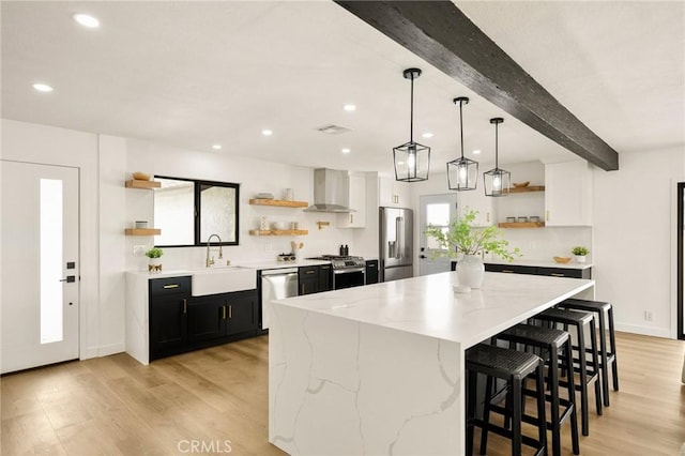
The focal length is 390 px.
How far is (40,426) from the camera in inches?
110

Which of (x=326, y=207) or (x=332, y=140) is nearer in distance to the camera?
(x=332, y=140)

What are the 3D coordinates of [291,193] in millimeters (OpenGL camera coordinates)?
(-781, 535, -6055)

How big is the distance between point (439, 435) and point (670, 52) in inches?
101

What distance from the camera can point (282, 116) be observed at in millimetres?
3629

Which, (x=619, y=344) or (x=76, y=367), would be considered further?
(x=619, y=344)

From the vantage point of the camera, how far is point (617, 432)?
105 inches

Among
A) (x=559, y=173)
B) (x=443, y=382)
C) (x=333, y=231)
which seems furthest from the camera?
(x=333, y=231)

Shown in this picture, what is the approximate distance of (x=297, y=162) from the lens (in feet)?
19.6

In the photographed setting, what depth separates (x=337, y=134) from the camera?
169 inches

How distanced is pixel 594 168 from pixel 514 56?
4055 millimetres

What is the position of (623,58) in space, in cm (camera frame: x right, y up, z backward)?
(173, 104, -243)

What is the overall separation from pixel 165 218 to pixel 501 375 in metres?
4.28

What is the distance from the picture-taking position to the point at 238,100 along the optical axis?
10.5 feet

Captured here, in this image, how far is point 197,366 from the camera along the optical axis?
4.00m

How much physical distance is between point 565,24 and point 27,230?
4.79 metres

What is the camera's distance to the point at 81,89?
2.97 metres

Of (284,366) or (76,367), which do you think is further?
(76,367)

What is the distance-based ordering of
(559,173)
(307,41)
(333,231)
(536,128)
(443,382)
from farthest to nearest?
(333,231) → (559,173) → (536,128) → (307,41) → (443,382)

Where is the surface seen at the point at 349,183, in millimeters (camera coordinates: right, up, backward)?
(120, 769, -6824)

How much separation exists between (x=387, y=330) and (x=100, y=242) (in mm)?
3773

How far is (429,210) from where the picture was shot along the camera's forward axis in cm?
750

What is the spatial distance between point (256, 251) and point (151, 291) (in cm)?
184
